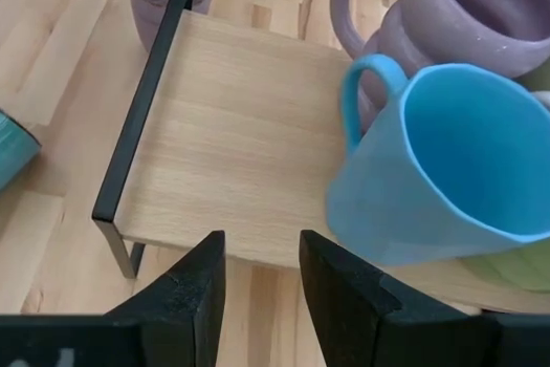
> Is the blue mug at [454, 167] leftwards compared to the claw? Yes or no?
no
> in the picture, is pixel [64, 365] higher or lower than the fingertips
In the picture, pixel [64, 365] appears lower than the fingertips.
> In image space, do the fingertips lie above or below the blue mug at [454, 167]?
The fingertips appear below the blue mug at [454, 167] in the image.
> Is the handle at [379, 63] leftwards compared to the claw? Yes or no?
no
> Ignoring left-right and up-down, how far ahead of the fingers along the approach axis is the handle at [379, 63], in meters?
It's 0.093 m.
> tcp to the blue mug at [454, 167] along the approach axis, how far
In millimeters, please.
Approx. 98 mm.
